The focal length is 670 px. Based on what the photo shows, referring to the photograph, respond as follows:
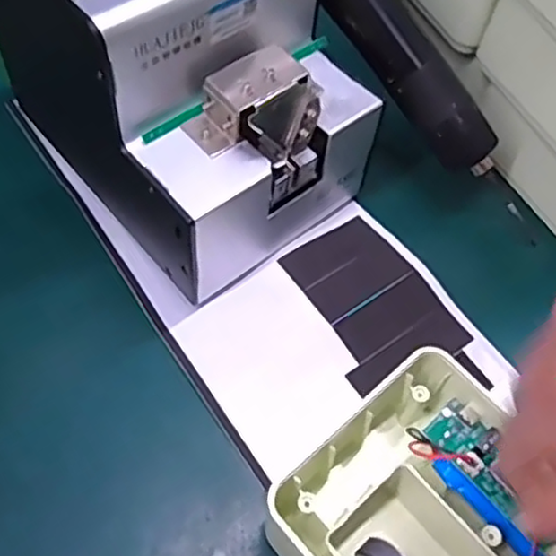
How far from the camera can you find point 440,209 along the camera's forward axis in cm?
40.7

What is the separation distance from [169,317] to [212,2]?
160 mm

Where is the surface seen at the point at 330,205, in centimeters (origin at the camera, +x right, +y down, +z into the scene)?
(3.1, -4.3, 40.0)

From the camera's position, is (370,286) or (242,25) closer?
(242,25)

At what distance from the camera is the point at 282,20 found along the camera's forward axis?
354mm

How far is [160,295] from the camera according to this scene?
36.0 cm

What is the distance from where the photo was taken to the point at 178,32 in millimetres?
284

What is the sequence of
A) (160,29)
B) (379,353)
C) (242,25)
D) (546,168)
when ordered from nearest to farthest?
(160,29)
(242,25)
(379,353)
(546,168)

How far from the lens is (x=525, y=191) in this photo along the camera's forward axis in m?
0.411

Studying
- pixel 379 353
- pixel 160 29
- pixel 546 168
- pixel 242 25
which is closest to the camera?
pixel 160 29

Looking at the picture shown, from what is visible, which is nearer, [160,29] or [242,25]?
[160,29]

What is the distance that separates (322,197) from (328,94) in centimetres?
7.4

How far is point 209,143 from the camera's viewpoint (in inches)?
12.45

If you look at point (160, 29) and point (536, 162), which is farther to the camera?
point (536, 162)

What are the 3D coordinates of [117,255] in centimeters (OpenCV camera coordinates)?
(-8.8, -1.3, 37.0)

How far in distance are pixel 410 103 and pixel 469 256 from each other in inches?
4.00

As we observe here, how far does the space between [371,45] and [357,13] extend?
0.019 metres

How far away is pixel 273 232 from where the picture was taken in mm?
380

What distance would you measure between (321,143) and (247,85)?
0.049m

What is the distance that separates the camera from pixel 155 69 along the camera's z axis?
28.8 centimetres

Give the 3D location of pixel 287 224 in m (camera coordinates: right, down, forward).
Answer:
(0.005, -0.031, 0.383)

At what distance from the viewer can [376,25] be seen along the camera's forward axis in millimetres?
353

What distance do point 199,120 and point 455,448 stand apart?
0.191 m
